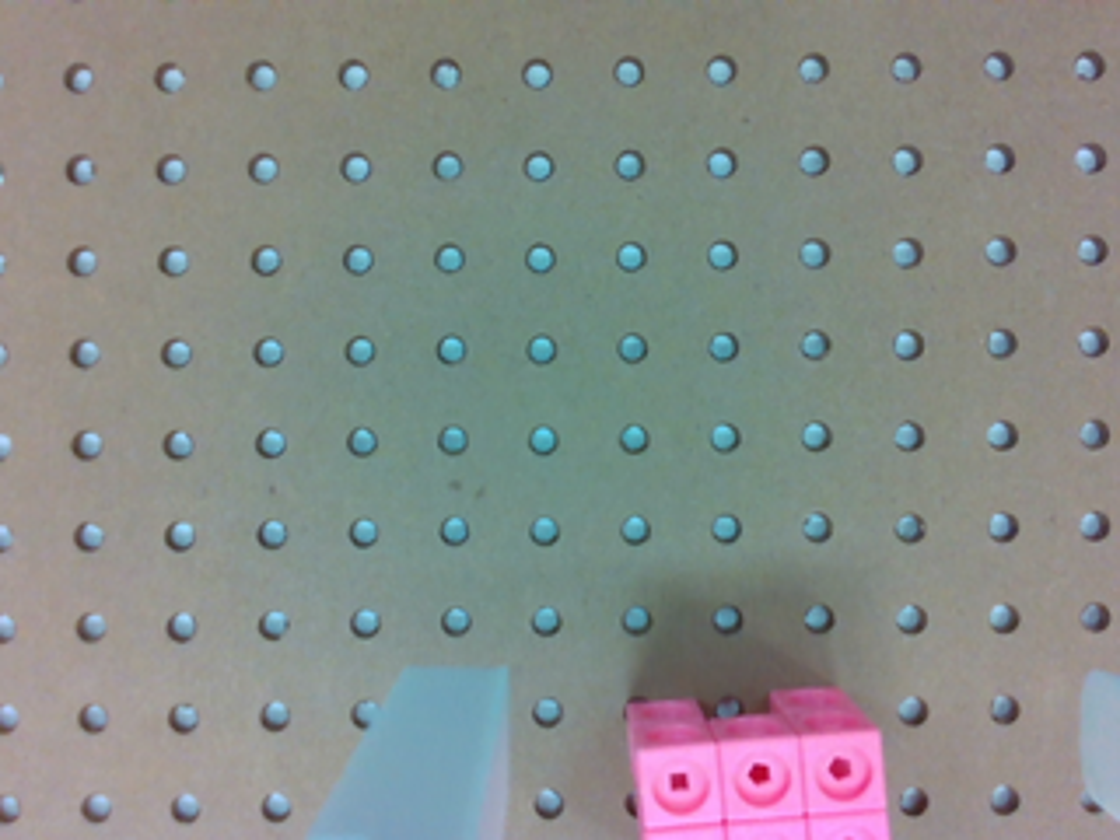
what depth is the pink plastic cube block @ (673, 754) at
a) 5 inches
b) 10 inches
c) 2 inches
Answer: b) 10 inches
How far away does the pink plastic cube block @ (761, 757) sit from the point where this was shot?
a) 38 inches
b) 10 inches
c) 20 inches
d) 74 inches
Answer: b) 10 inches
